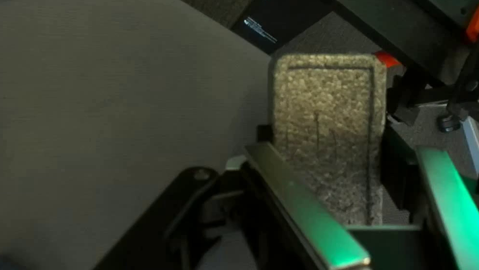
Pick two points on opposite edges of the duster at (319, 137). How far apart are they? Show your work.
Real size ≈ 4.8 cm
Opposite edges: (272, 137), (381, 139)
Apparent size = √((381 − 272)² + (139 − 137)²) = 109 px
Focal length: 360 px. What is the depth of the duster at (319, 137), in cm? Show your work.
Distance from the camera = focal length × real size / apparent size = 360 × 4.8 / 109 = 15.9 cm
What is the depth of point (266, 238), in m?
0.104
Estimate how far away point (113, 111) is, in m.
0.206
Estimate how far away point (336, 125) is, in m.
0.157
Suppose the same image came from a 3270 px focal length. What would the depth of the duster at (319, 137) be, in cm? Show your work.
Distance from the camera = focal length × real size / apparent size = 3270 × 4.8 / 109 = 144.0 cm
